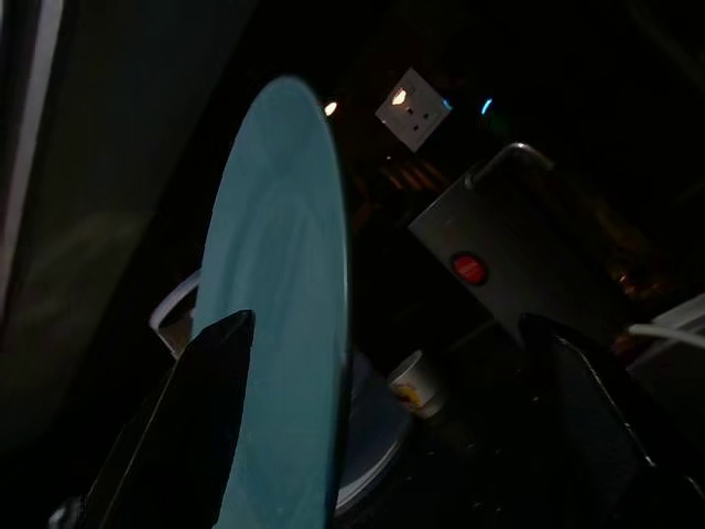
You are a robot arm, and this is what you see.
> Of pixel (389, 444) and pixel (568, 427), which is a longer way from the camera?
pixel (389, 444)
> Is pixel (588, 453) further away from the camera than pixel (401, 105)? True or false?
false
> What depth does the camera see pixel (490, 218) at in centimetres? Number only.
47.2
> Is it more than 40 cm from the camera to pixel (538, 240)? True or false?
true
> Give me the range from the camera to pixel (644, 263). [centimetres] Number only.
48.2
> What is the true 3D distance from pixel (588, 453) to pixel (644, 263) in centimetres? Number only.
49.1
> Judging from the image, how far is pixel (568, 427) from pixel (389, 444) in centimetres? Number only.
61.3
